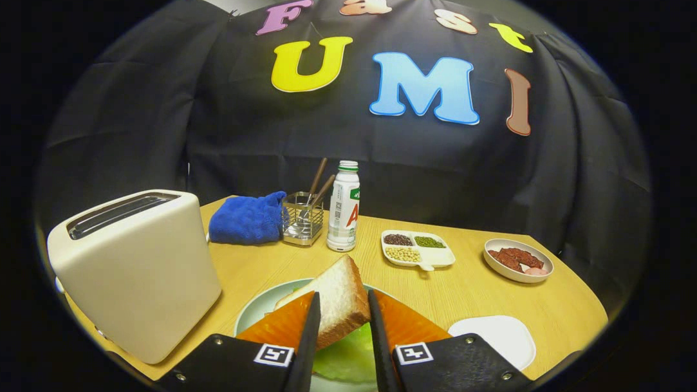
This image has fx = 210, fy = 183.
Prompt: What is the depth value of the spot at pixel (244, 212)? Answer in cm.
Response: 42.3 centimetres.

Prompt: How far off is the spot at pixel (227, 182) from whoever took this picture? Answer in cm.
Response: Depth: 75.0 centimetres.

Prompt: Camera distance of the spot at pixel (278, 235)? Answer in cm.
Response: Roughly 42.3 centimetres from the viewpoint.

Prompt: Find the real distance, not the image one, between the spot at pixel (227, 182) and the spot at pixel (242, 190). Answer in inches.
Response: Roughly 3.4 inches in a straight line.

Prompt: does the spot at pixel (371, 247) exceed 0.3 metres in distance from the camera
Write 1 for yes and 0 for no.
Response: 1

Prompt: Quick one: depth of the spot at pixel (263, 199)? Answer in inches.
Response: Around 19.2 inches.

